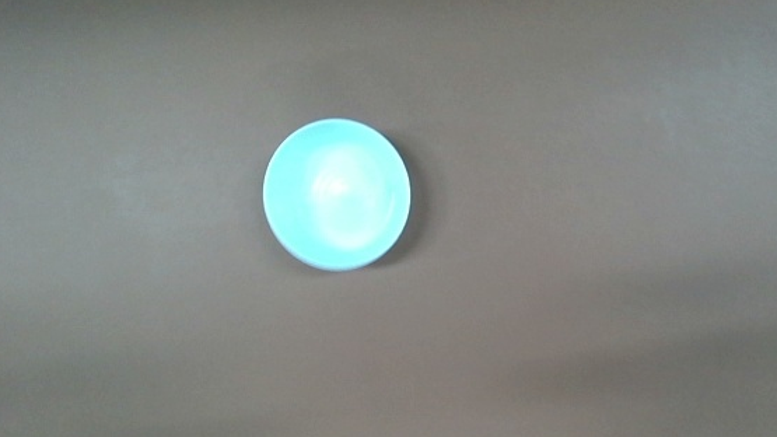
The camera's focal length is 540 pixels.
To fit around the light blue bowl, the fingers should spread 12 cm.
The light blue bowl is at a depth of 47 cm.
